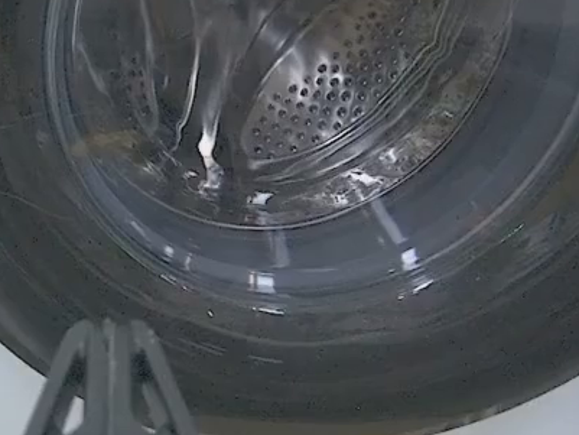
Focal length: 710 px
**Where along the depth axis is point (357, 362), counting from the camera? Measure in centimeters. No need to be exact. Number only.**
47

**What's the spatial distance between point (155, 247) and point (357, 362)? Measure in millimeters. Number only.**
152

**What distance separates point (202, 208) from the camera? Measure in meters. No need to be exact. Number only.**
0.48

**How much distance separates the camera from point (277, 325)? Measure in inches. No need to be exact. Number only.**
19

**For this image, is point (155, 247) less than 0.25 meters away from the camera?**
No.

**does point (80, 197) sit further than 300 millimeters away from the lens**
Yes.

